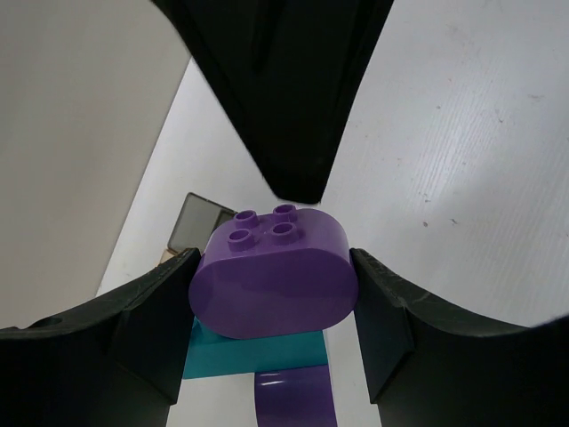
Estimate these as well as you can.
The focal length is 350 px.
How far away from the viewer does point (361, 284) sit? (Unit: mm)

Roughly 124 mm from the viewpoint.

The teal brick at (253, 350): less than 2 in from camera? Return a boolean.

false

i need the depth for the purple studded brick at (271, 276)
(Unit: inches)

4.7 in from the camera.

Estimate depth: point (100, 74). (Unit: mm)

The depth is 518 mm.

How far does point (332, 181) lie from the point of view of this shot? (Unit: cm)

Somewhere near 42.1 cm.

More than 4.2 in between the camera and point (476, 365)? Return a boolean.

false

